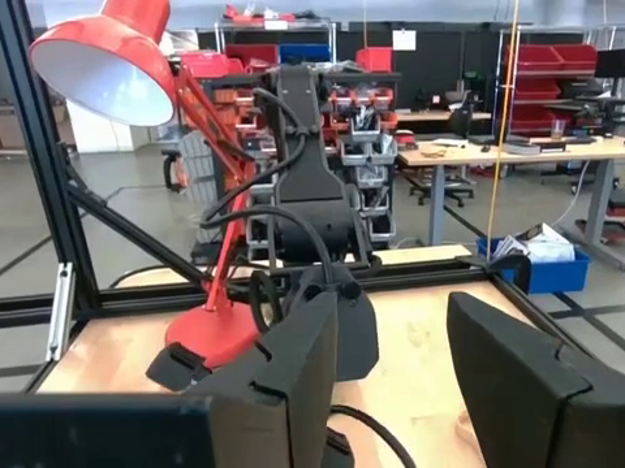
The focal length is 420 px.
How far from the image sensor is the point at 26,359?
203.4cm

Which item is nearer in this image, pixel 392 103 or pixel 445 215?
pixel 392 103

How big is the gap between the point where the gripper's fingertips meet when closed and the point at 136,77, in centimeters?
39.2

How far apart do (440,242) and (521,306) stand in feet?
7.257

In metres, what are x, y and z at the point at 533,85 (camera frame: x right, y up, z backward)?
(2.521, 1.704, -4.611)

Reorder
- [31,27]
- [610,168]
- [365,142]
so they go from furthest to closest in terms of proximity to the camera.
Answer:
1. [610,168]
2. [365,142]
3. [31,27]

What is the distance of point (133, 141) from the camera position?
19.186ft

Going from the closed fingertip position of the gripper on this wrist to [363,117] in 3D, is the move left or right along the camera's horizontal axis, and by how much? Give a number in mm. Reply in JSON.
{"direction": "right", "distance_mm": 260}

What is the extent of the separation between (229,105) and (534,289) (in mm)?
2105

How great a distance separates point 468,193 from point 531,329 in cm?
422.6

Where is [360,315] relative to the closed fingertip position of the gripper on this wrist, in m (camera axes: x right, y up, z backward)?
(0.011, -0.033, -0.165)

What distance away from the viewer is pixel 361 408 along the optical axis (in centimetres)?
50.3

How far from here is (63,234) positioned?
2.247 feet

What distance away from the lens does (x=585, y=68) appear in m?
4.427

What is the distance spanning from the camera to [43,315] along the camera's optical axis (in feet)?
2.407

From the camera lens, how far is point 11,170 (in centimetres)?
554.2

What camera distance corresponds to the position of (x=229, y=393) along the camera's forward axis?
0.193 ft

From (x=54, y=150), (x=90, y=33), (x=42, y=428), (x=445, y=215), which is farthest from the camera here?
(x=445, y=215)

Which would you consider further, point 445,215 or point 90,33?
point 445,215

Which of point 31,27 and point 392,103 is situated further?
point 392,103

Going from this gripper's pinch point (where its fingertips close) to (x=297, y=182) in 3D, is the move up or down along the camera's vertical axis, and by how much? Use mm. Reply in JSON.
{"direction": "up", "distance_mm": 63}

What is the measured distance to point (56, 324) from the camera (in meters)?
0.661

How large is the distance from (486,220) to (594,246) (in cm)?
84.9

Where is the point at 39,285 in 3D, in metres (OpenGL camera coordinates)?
(-1.668, -0.317, -2.731)

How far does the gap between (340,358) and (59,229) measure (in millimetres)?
587

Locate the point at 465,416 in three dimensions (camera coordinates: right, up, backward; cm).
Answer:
(17.8, -21.2, -47.2)

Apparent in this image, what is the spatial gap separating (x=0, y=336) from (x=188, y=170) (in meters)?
1.316
